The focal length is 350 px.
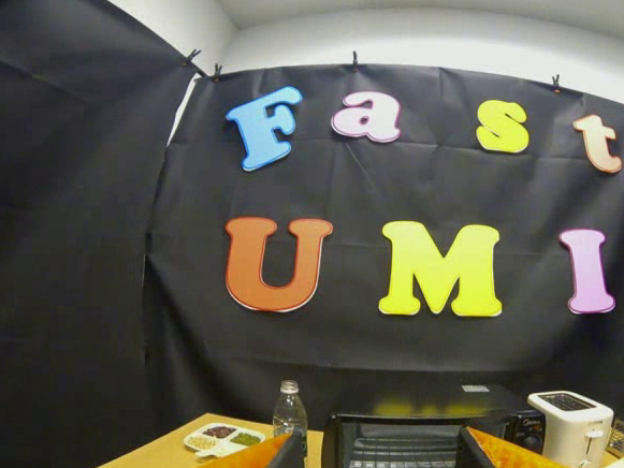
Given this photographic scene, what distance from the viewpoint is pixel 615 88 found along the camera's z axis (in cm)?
89.2

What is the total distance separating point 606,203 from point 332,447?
1089mm

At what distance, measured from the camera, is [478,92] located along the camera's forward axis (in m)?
1.051

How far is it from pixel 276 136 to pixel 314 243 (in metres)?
0.432

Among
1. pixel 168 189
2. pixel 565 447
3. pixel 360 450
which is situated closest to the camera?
pixel 565 447

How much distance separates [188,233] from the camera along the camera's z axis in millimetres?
999

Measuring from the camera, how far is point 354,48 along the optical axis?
1281 millimetres

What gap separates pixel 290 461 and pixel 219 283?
0.874 meters

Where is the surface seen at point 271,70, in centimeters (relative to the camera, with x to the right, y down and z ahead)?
(-19.3, -72.2, 119.2)

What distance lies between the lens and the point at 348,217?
3.194 ft

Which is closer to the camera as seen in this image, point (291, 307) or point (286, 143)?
point (291, 307)

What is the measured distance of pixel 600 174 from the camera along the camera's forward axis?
0.829 metres

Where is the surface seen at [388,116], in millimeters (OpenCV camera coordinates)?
(231, -454, 1071)

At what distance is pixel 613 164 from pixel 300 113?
43.03 inches

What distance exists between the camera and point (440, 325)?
32.73 inches

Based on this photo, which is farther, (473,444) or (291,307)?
(291,307)

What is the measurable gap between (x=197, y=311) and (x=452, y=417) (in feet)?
2.497

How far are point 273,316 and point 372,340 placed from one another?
10.92 inches

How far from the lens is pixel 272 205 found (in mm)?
1011

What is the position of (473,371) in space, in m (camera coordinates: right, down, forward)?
(0.415, 0.409, 0.759)

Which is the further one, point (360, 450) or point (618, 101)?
point (618, 101)

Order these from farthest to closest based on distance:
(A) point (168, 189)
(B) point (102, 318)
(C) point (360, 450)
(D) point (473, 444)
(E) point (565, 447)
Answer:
(A) point (168, 189)
(B) point (102, 318)
(C) point (360, 450)
(E) point (565, 447)
(D) point (473, 444)

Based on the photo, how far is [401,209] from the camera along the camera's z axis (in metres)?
0.962
